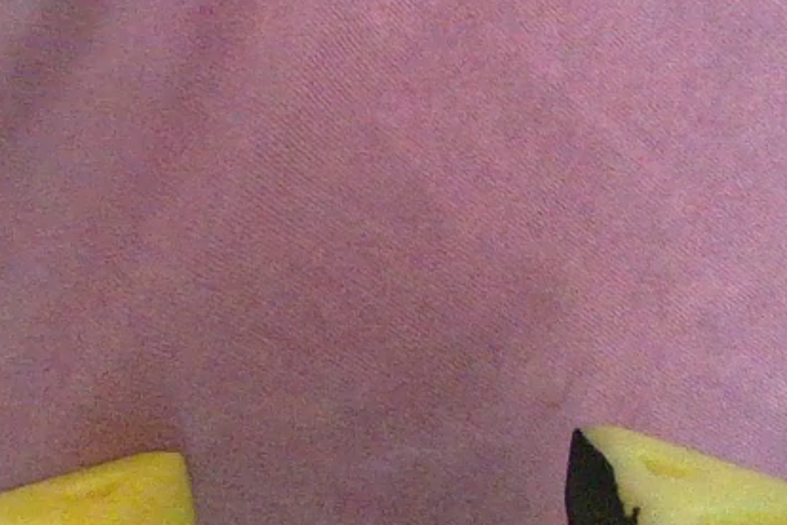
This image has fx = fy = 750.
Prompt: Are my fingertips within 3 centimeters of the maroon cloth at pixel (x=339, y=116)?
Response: no

